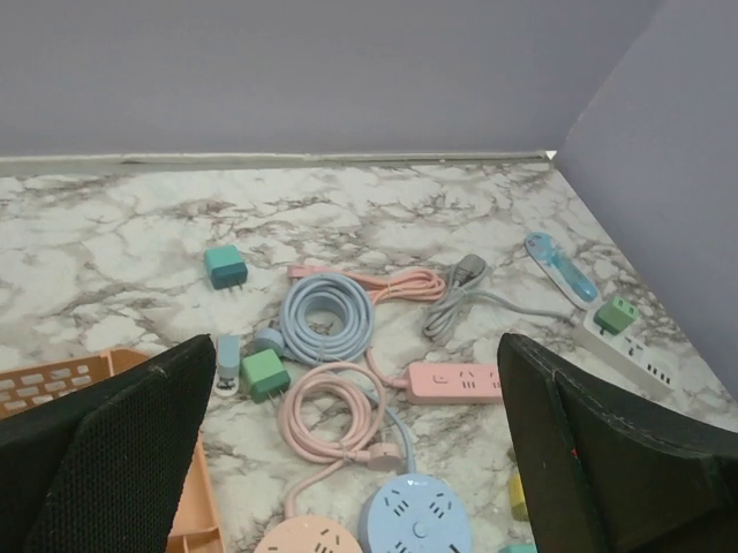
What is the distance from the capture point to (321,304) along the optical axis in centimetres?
62.3

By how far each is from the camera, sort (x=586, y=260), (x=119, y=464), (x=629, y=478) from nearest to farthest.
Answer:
1. (x=629, y=478)
2. (x=119, y=464)
3. (x=586, y=260)

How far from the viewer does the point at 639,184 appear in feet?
2.990

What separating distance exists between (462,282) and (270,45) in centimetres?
40.8

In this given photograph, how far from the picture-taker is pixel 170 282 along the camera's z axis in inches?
23.58

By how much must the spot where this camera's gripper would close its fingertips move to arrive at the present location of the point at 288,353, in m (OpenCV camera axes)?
(-0.087, 0.066, 0.418)

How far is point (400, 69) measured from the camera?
2.497 feet

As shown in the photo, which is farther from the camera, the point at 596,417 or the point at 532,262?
the point at 532,262

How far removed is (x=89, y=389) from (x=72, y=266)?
1.819 feet

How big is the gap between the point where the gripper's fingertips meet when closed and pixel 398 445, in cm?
40.9

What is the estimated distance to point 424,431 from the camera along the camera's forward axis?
57.6 centimetres

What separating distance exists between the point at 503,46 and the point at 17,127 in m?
0.697

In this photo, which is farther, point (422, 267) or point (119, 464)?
point (422, 267)

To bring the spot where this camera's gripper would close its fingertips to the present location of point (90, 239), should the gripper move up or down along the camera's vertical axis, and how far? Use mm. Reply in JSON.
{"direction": "up", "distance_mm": 65}

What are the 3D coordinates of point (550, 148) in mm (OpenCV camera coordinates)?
(388, -274, 1059)

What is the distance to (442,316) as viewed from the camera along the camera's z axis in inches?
25.14

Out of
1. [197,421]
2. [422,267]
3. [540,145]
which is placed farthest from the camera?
[540,145]

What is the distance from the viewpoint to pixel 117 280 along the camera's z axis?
1.904ft

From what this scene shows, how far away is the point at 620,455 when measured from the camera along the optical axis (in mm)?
76

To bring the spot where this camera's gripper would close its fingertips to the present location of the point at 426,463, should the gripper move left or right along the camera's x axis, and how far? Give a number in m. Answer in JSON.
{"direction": "right", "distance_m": 0.068}

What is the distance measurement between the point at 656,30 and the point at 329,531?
93.9cm

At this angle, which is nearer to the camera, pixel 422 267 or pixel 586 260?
pixel 422 267

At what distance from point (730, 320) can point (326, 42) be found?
764 millimetres

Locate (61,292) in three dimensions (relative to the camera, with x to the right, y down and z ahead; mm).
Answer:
(-337, 17, 552)

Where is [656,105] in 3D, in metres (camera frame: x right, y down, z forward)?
(0.508, -0.302, 0.866)

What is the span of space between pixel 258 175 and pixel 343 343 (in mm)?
319

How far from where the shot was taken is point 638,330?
0.793m
